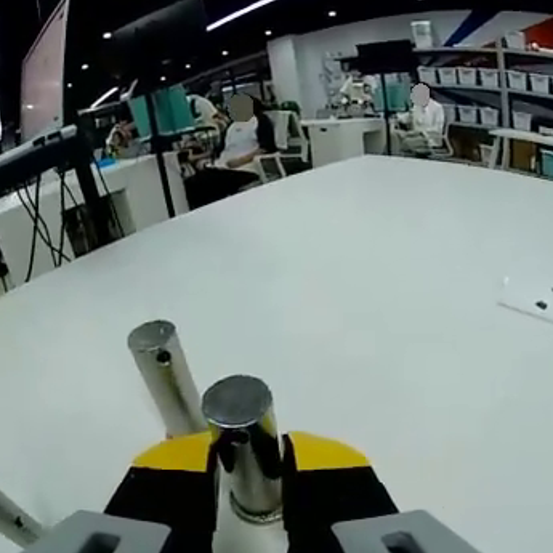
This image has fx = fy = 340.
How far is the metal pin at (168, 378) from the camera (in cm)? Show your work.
Real size ≈ 1.7 cm
Opposite edges: (147, 386), (188, 371)
Size in the image = √((188 − 147)² + (386 − 371)²) = 44 px
Distance = focal length × real size ÷ size in the image = 340 × 1.7 ÷ 44 = 13.1 cm
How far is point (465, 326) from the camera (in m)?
0.182
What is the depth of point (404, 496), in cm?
10.3
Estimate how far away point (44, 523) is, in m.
0.109
